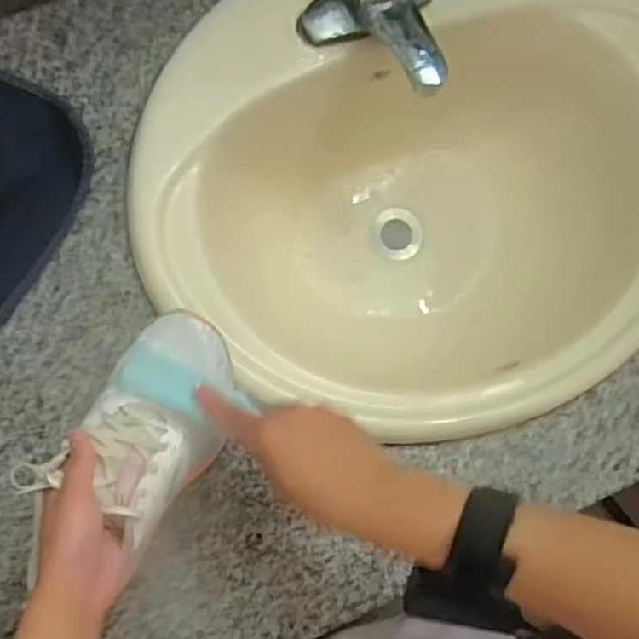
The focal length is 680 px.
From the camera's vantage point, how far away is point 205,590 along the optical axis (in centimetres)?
53.4

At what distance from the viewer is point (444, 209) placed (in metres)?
0.765

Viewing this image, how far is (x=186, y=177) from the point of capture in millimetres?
601

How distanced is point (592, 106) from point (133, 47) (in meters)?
0.423

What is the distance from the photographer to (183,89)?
0.621 metres

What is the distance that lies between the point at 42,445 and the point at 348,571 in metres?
0.276

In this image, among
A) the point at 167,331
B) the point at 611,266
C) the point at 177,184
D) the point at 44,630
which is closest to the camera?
the point at 44,630

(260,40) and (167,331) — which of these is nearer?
(167,331)

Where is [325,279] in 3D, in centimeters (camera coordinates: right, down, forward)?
(0.6, -3.7, 77.2)

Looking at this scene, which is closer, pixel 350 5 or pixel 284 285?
pixel 350 5

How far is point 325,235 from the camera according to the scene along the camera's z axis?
76.2cm

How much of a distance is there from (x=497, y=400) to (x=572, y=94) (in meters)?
0.305

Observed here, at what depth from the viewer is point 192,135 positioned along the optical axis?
610mm

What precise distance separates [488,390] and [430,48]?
0.941 feet

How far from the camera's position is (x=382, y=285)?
0.781m

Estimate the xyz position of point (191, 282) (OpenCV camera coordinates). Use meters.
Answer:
(-0.109, -0.027, 0.585)

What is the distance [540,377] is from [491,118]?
0.278 meters

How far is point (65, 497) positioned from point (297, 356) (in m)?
0.375

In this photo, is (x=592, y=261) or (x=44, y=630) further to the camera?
(x=592, y=261)

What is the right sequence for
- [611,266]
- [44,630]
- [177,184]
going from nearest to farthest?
[44,630] → [177,184] → [611,266]

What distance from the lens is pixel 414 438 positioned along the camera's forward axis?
0.587 m

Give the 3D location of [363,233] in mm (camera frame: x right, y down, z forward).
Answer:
(46, -87, 772)

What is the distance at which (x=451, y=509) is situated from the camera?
404mm
